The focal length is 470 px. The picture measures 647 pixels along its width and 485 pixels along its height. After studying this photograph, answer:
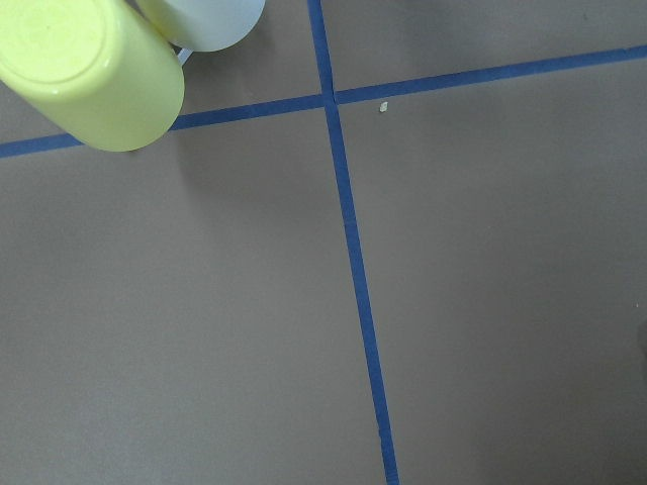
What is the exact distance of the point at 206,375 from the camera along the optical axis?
350mm

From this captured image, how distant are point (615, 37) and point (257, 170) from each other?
29.1 cm

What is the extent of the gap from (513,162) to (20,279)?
37.2 centimetres

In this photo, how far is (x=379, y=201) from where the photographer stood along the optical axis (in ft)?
1.15

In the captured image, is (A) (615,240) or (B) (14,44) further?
(A) (615,240)

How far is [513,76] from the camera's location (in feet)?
1.16

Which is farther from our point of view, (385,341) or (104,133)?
(385,341)

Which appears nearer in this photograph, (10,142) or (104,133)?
(104,133)

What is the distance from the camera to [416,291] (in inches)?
14.07

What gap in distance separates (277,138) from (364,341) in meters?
0.16

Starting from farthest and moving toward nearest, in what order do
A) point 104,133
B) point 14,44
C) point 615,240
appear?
point 615,240, point 104,133, point 14,44

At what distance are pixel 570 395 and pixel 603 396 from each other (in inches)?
1.07

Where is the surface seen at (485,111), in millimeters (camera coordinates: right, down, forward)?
(121, -100, 353)

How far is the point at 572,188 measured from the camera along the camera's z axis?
1.185ft

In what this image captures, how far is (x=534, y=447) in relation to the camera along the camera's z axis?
0.37 meters

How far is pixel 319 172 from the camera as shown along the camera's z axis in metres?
0.35

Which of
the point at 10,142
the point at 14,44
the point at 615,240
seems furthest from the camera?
the point at 615,240

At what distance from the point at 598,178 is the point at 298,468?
32.1cm

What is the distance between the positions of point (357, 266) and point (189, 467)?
0.20m

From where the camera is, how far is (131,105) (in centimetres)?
21.7

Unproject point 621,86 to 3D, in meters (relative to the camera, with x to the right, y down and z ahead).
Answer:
(0.228, -0.122, 0.359)

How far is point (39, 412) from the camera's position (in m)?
0.34

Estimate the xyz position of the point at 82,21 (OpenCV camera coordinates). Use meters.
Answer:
(-0.094, -0.087, 0.182)
